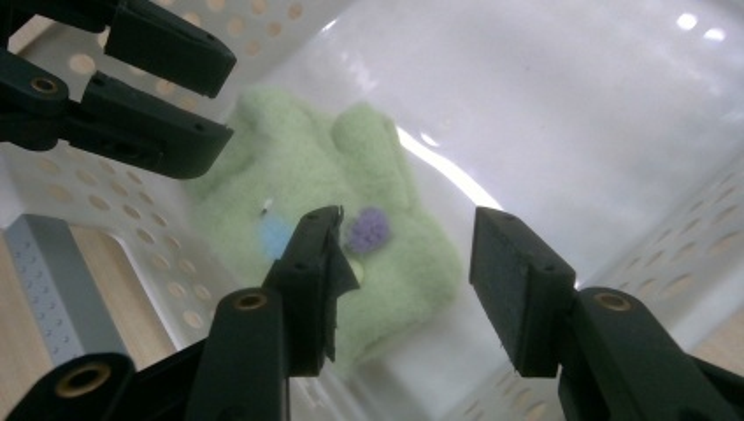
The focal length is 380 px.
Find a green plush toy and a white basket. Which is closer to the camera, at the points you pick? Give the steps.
Green plush toy: pixel (306, 162), depth: about 13.1 cm
White basket: pixel (562, 102), depth: about 17.4 cm
Compare the depths: 13.1 < 17.4
Closer to the camera: green plush toy
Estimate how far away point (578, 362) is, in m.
0.07
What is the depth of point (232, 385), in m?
0.05
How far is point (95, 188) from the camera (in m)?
0.16
